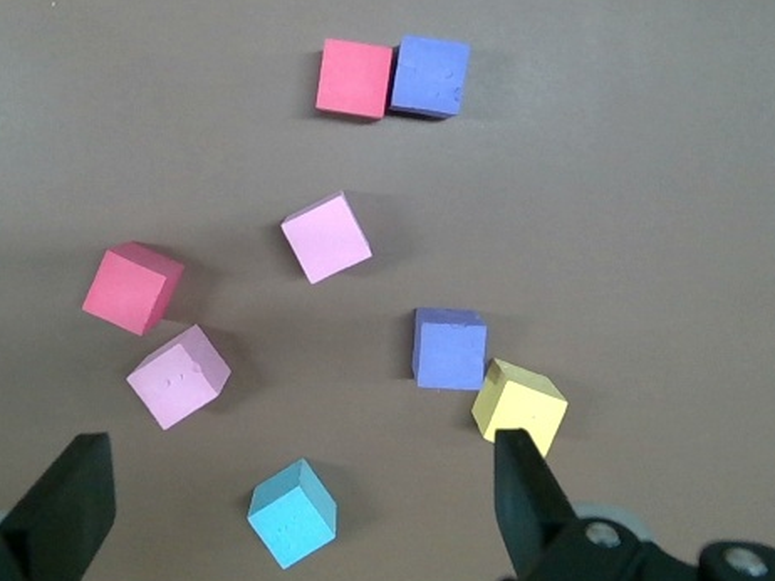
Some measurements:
(1) For a two-finger grasp, how wide is the blue block (centimetres)?
Solution: 7.8cm
(2) Report the depth value at the blue block. Use centimetres.
Solution: 59.1cm
